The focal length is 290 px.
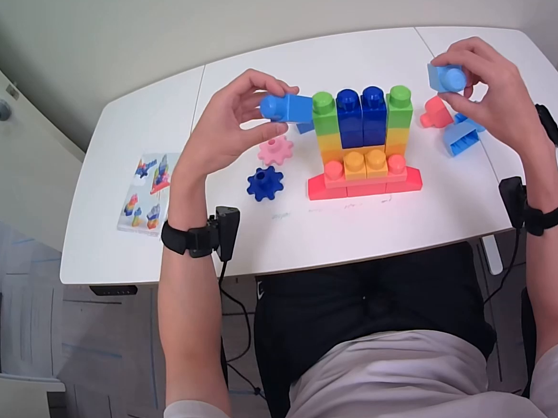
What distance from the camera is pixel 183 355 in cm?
32.4

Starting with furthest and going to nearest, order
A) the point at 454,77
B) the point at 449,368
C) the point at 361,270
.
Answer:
1. the point at 361,270
2. the point at 449,368
3. the point at 454,77

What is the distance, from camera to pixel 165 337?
1.110 ft

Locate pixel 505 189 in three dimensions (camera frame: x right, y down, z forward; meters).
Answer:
(0.292, -0.025, 0.297)

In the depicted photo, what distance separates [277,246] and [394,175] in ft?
0.722

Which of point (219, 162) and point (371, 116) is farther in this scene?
point (371, 116)

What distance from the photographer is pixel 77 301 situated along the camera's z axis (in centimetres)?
150.5

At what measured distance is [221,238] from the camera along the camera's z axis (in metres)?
0.387

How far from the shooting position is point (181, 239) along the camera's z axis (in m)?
0.330

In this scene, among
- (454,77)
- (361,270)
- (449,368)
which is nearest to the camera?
(454,77)

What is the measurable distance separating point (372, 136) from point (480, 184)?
0.752 ft

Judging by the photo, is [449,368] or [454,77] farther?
[449,368]

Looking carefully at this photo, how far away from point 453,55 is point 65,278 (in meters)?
0.887

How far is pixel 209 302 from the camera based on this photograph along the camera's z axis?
0.354 metres

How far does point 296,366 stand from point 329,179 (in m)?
0.322

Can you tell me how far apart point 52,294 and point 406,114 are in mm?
2301

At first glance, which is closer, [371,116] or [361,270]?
[371,116]

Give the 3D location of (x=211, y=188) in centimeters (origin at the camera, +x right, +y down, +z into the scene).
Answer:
(-13.0, -3.8, 55.0)

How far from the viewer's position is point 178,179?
0.324 metres

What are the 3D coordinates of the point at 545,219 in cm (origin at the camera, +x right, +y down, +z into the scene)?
(30.5, 1.4, 23.3)

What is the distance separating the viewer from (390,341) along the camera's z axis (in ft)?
1.282

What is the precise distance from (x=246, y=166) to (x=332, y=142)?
20.0cm

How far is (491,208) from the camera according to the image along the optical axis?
0.401m
